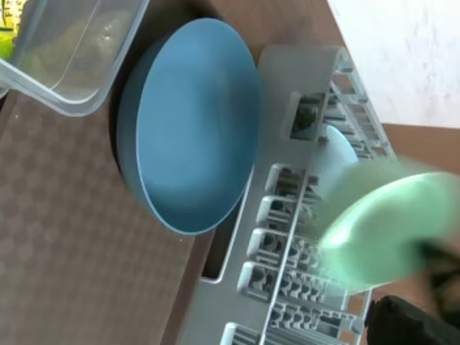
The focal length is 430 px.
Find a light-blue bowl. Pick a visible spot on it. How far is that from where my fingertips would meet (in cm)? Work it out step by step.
Where the fingertips would meet: at (172, 319), depth ~ 9.5 cm
Light-blue bowl: at (190, 106), depth ~ 44.8 cm
Ahead = object depth - fingertip depth = 44.8 - 9.5 = 35.3 cm
Right of the fingertips ~ 1.5 cm
Down from the fingertips ~ -9.9 cm
Total distance = sqrt(ahead**2 + right**2 + down**2) = sqrt(35.3**2 + 1.5**2 + (-9.9)**2) = 36.7 cm
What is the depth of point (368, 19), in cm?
72.5
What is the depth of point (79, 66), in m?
0.240
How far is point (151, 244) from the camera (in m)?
0.438
